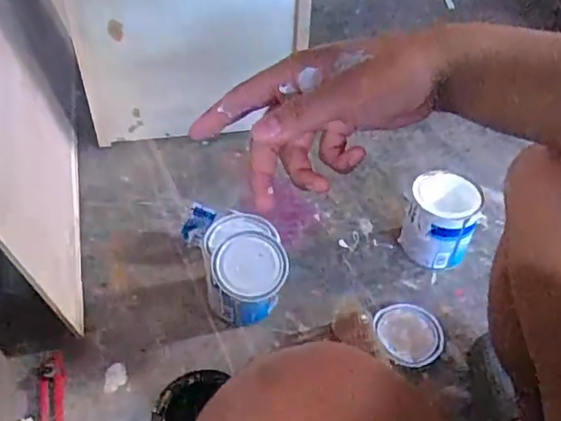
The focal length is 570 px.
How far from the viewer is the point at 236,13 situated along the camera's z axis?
902 millimetres

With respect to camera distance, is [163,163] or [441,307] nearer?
[441,307]

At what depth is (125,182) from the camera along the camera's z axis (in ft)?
3.497

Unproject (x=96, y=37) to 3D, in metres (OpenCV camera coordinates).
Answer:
(-0.323, -0.303, 1.003)

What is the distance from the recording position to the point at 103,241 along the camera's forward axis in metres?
0.963

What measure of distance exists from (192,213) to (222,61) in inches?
13.08

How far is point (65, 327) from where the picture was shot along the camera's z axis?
0.803 meters

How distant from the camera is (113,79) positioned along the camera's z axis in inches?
42.88

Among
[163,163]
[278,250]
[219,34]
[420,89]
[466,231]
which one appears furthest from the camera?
[163,163]

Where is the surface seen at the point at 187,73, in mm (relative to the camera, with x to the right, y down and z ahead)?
(-181, -266, 1114)

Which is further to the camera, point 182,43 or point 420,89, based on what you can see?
point 182,43

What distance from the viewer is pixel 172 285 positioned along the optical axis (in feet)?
2.969

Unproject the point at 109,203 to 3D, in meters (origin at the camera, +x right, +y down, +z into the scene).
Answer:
(-0.307, -0.012, 1.030)

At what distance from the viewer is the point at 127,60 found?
3.434 feet

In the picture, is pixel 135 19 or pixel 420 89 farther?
pixel 135 19

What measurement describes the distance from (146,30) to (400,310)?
0.605 m

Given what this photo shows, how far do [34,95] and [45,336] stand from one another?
417 millimetres

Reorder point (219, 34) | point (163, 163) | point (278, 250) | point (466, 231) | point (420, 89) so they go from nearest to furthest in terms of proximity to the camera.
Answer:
point (420, 89) → point (278, 250) → point (466, 231) → point (219, 34) → point (163, 163)

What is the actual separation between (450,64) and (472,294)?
622 millimetres

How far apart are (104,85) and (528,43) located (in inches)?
34.88

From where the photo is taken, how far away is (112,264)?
0.937m

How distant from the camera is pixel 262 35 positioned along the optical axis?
1.022 m

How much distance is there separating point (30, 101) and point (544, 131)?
2.664 feet
